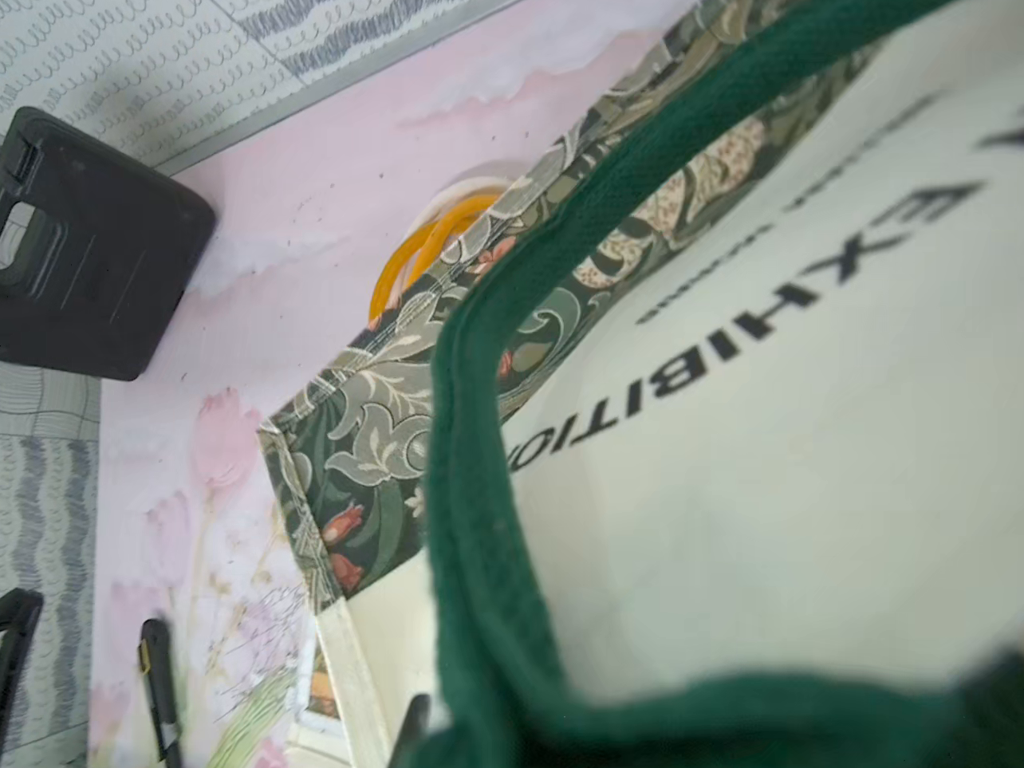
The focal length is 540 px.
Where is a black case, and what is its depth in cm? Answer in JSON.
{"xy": [75, 309], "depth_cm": 57.1}
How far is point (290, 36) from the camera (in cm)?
54.3
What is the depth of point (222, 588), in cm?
58.3
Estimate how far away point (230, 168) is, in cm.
63.9
